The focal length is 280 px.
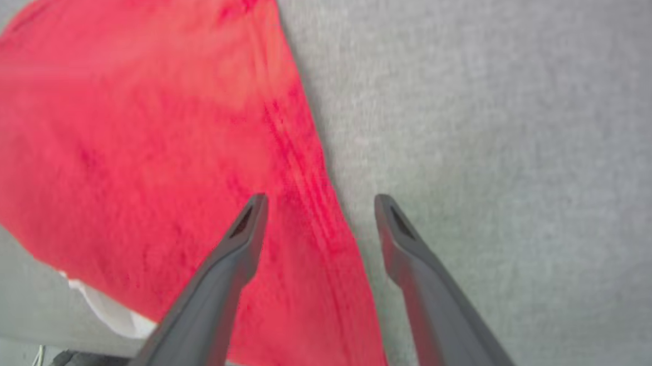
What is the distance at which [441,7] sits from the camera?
0.358 ft

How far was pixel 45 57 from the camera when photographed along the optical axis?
6.42 inches

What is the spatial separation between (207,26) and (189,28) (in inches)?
0.44

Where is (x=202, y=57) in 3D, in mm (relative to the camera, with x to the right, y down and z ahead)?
(-62, -63, 134)

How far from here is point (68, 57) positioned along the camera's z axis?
15.7 centimetres

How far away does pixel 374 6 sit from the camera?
0.379 ft

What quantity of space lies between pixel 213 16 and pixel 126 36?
2.26 inches

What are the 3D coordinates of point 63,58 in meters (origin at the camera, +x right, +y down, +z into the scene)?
(-0.163, -0.078, 0.158)

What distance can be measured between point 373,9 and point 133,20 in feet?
0.42

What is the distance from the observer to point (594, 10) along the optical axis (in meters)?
0.10

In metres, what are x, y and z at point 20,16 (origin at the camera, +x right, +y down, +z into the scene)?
(-0.209, -0.114, 0.167)

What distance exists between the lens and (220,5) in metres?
0.13

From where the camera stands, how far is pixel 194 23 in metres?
0.13

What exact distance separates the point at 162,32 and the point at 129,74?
30 mm

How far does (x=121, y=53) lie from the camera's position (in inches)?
5.77

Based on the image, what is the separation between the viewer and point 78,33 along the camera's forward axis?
0.15 m
